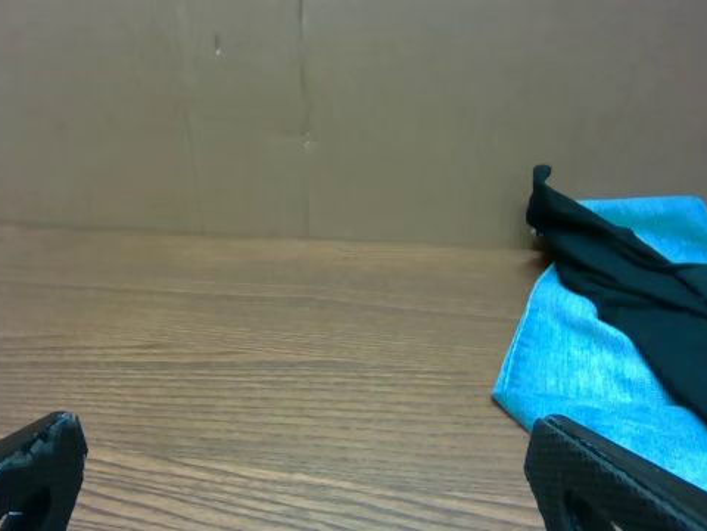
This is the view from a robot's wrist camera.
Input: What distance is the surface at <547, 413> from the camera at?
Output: About 13.5 in.
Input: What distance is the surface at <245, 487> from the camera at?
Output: About 11.5 in.
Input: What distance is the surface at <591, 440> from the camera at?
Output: About 3.2 in.
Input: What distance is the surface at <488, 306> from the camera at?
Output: About 19.6 in.
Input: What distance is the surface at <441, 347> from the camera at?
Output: About 16.9 in.
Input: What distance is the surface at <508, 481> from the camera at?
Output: About 12.1 in.
